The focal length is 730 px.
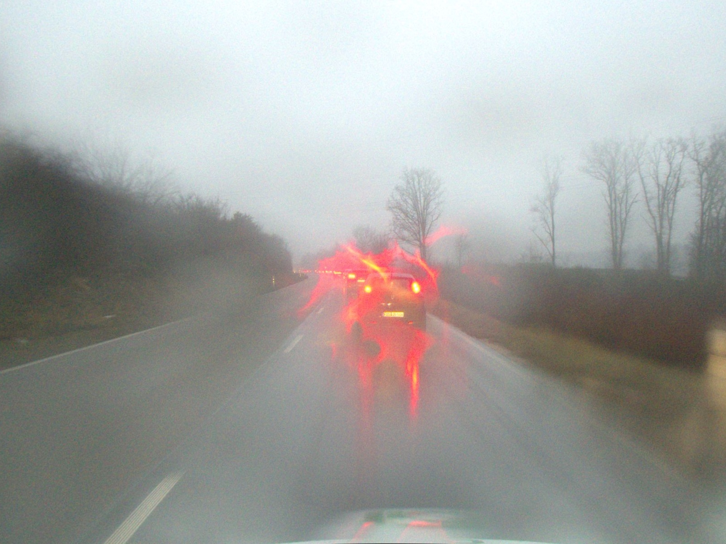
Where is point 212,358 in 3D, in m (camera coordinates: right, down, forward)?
(-2.58, 1.43, 12.70)

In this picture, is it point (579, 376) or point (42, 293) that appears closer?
point (579, 376)

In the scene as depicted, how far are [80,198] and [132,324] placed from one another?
10745 mm

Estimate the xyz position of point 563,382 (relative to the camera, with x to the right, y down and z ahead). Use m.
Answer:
(2.85, 1.50, 10.33)

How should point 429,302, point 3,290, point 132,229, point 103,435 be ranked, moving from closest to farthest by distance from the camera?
point 103,435, point 429,302, point 3,290, point 132,229

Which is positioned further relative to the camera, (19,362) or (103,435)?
(19,362)

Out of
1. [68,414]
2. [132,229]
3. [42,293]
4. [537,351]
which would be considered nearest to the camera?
[68,414]

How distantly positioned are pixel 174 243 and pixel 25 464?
3815 centimetres

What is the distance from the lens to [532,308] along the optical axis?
28.5m

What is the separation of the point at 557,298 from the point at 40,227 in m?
18.3

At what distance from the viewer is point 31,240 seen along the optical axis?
22390 mm

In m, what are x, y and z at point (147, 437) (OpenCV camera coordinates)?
(-1.97, 1.45, 6.79)

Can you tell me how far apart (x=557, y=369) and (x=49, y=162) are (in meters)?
19.4

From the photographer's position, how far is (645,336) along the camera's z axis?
58.5ft

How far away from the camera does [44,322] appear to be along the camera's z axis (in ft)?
63.0

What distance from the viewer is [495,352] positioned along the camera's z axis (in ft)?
47.0

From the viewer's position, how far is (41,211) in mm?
24819

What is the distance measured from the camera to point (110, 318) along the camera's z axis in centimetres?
2278

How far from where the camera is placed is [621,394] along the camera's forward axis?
30.2 feet

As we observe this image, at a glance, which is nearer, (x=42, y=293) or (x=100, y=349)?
(x=100, y=349)

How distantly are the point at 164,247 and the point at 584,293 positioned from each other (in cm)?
2483

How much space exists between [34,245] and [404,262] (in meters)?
12.0

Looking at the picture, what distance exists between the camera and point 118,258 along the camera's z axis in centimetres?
2955
